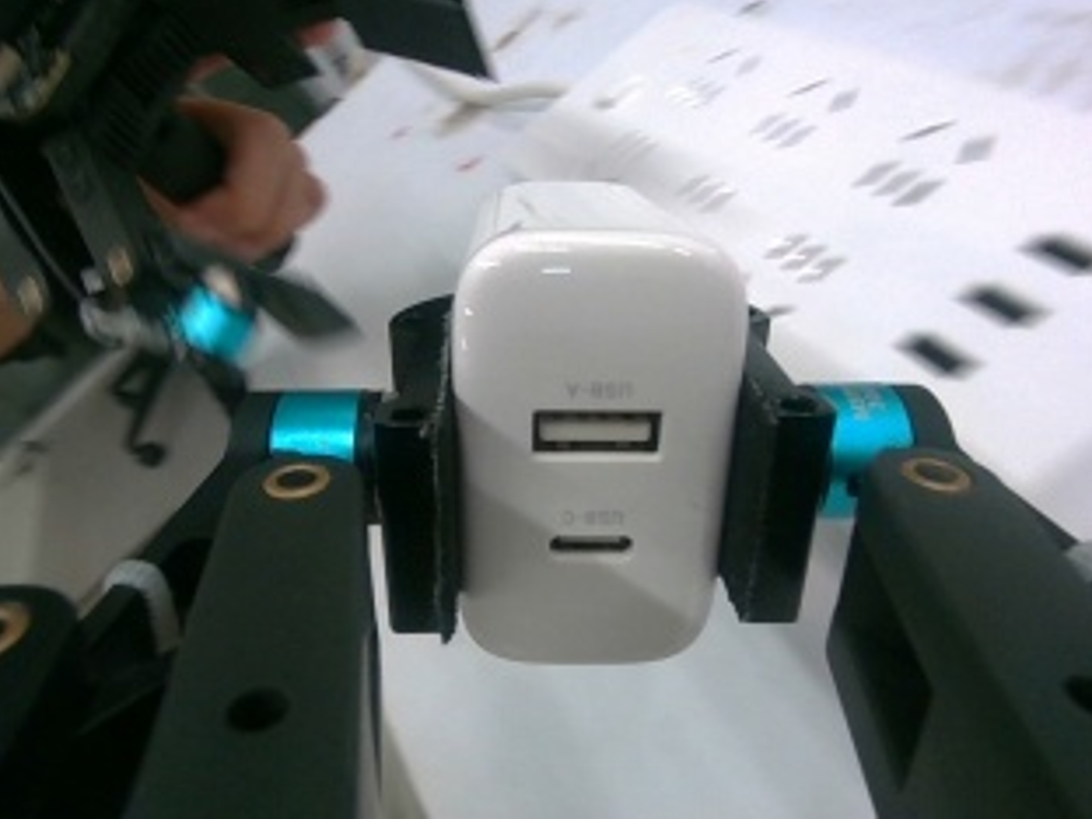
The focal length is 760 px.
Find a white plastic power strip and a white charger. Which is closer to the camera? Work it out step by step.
White plastic power strip: pixel (988, 246), depth ~ 14.2 cm
White charger: pixel (600, 302), depth ~ 8.5 cm
Depths: 8.5 < 14.2
Answer: white charger
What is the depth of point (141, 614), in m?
0.070
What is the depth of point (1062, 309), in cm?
12.7
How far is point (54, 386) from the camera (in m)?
2.804
